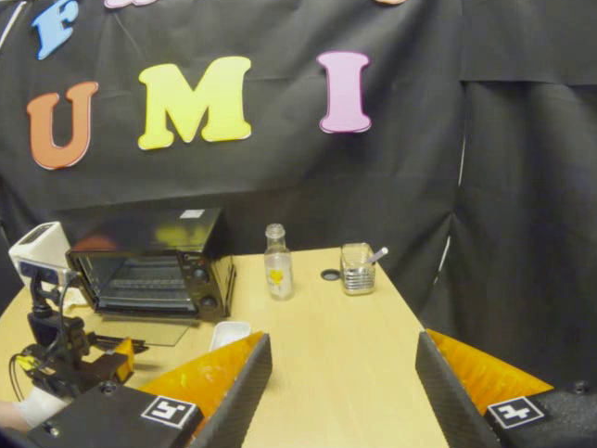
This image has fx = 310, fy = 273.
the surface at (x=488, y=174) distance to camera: 74.7cm.
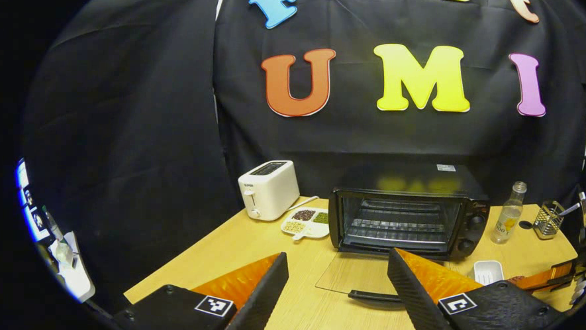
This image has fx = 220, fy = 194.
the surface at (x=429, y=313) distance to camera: 5.4cm.
